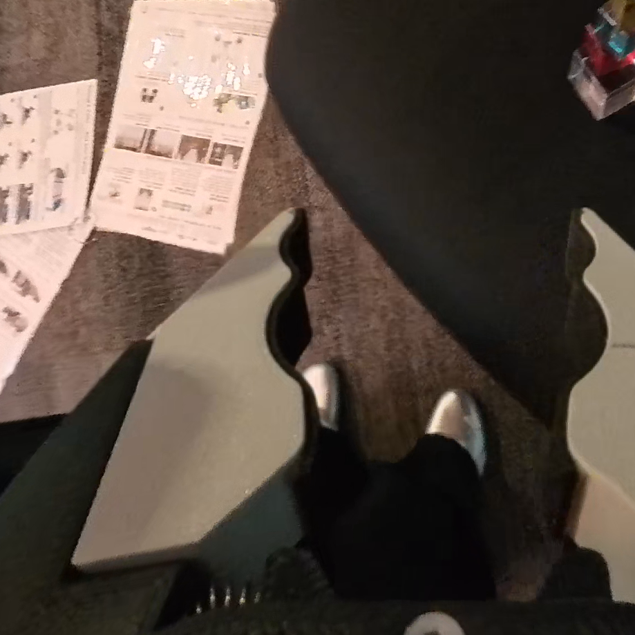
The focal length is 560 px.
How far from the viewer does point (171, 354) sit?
0.320ft

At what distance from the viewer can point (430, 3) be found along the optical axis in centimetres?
38.1

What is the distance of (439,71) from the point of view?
0.380 metres

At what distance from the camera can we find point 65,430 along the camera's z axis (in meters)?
0.088

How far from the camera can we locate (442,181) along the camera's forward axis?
1.248 feet

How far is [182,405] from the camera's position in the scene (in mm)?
88

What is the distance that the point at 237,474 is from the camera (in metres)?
0.076
